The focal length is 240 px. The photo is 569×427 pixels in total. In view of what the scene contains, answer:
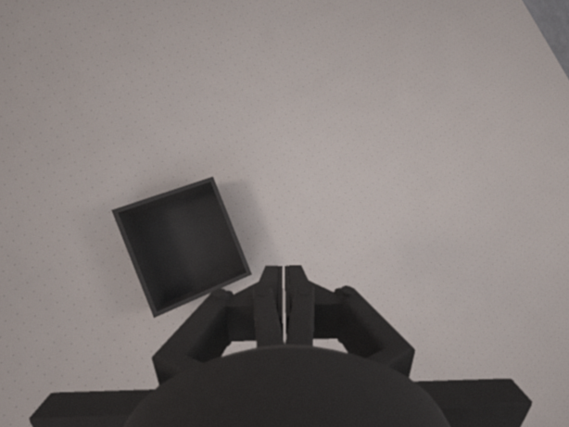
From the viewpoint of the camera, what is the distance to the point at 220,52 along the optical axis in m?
0.25

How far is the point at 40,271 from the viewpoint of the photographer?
205 millimetres

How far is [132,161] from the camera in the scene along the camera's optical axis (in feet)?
0.75

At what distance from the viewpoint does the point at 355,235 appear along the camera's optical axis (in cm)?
26.5

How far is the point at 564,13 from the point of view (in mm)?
1515

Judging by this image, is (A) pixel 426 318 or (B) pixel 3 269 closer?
(B) pixel 3 269

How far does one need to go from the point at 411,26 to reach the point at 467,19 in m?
0.09

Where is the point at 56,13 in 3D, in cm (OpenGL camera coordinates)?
(-21.1, 18.5, -22.7)

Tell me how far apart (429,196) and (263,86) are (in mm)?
231

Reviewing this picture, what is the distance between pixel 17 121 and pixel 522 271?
0.57 meters

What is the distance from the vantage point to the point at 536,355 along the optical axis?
298mm

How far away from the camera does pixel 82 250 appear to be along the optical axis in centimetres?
21.3

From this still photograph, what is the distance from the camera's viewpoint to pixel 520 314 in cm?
29.9

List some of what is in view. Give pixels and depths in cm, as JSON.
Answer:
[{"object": "tray", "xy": [182, 244], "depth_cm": 22.6}]

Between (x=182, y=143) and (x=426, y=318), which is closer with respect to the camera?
(x=182, y=143)

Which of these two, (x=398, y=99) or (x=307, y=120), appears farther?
(x=398, y=99)

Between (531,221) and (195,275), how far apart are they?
42.4 cm

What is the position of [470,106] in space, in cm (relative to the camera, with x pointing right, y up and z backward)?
(24.5, 14.1, -31.4)
